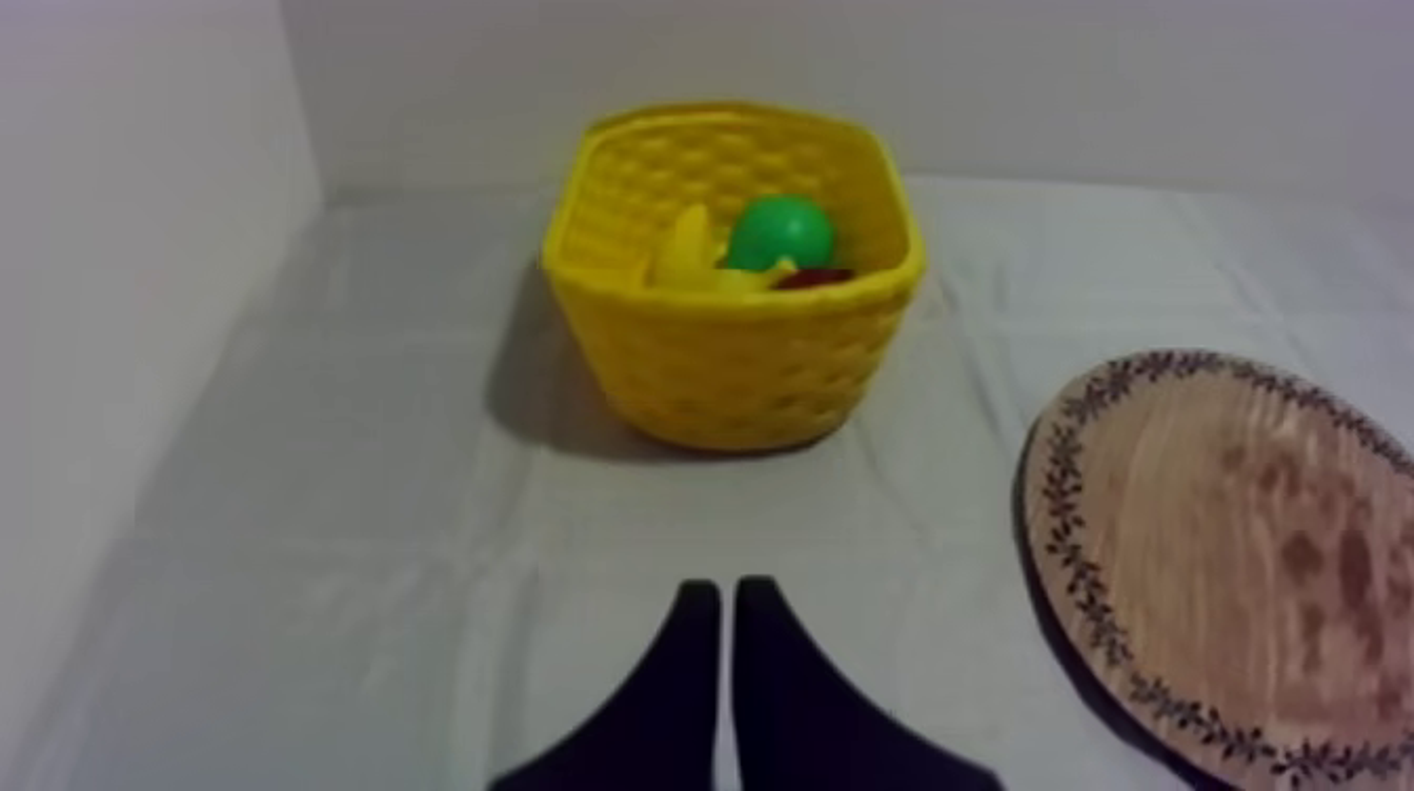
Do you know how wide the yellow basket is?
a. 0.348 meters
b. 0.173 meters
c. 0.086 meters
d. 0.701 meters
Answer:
b
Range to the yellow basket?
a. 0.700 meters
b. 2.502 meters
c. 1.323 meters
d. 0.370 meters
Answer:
d
